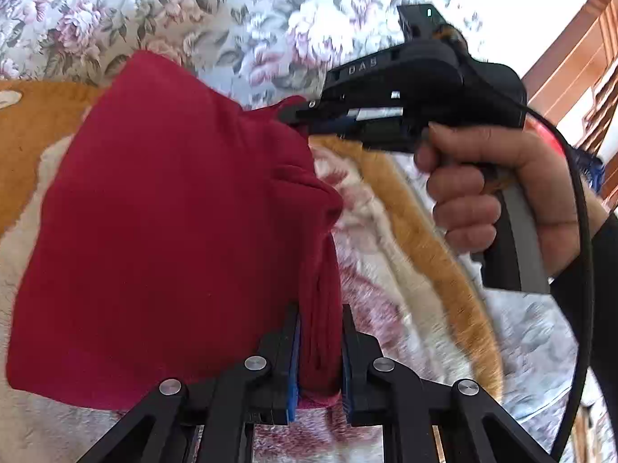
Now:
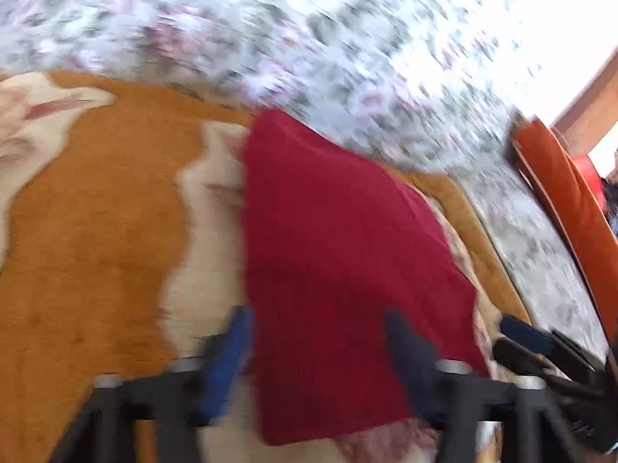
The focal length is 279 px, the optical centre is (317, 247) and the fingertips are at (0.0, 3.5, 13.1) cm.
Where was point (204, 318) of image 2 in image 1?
[18, 267]
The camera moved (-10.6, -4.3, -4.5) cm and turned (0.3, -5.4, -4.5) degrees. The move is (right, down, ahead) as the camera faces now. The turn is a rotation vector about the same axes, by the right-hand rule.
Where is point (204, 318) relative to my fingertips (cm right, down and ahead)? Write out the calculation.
In image 1: (18, 267)
Lens distortion: too large to triangulate
Estimated depth ≈ 15.4 cm
Right of the camera ≈ -6.8 cm
Down from the camera ≈ 4.3 cm
From the fingertips = (right, down, depth) − fingertips = (-6.8, 4.3, 15.4) − (0.0, 3.5, 13.1) = (-6.8, 0.8, 2.3) cm
Would closing now pinch that exact spot? no
